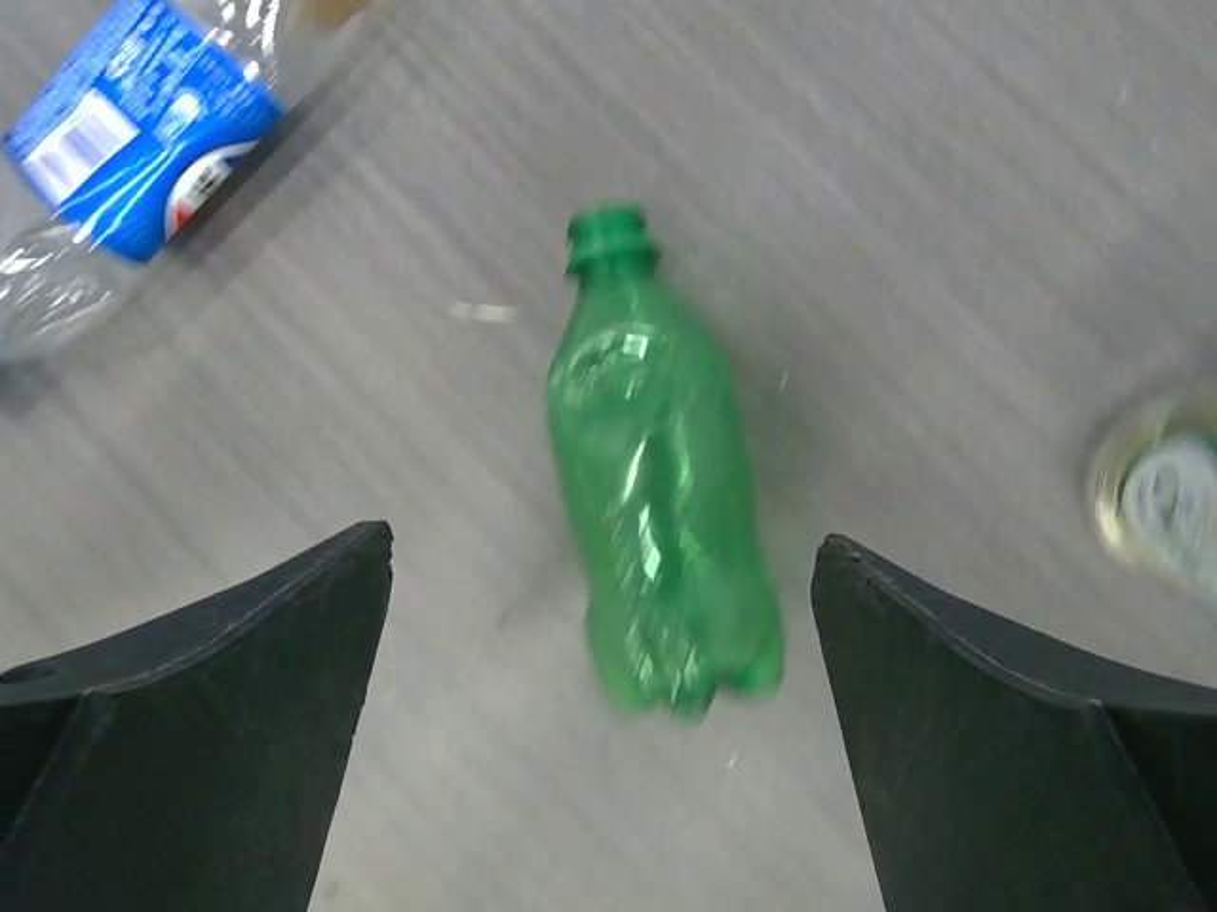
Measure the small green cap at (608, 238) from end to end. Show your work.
True span: about 2.7 cm
Endpoints: (570, 240), (652, 237)
Span in pixels = sqrt((652 - 570)^2 + (240 - 237)^2) = 82 px
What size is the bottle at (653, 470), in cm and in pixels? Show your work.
True span: about 15.9 cm
Endpoints: (602, 208), (701, 712)
Span in pixels = sqrt((701 - 602)^2 + (712 - 208)^2) = 514 px
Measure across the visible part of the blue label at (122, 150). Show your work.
True span: about 7.6 cm
Endpoints: (65, 219), (211, 44)
Span in pixels = sqrt((211 - 65)^2 + (219 - 44)^2) = 228 px
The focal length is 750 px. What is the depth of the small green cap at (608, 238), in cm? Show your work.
Depth = focal length * true span / span in pixels = 750 * 2.7 / 82 = 24.7 cm
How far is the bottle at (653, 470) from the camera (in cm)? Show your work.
Depth = focal length * true span / span in pixels = 750 * 15.9 / 514 = 23.2 cm
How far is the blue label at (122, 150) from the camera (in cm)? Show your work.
Depth = focal length * true span / span in pixels = 750 * 7.6 / 228 = 25.0 cm
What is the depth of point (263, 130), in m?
0.26
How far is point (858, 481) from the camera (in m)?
0.26
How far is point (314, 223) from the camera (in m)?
0.28
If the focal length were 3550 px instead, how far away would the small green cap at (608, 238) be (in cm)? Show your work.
Depth = focal length * true span / span in pixels = 3550 * 2.7 / 82 = 116.9 cm
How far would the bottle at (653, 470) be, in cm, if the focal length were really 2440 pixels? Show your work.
Depth = focal length * true span / span in pixels = 2440 * 15.9 / 514 = 75.5 cm
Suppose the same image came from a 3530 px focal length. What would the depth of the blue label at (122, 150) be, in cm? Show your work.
Depth = focal length * true span / span in pixels = 3530 * 7.6 / 228 = 117.7 cm
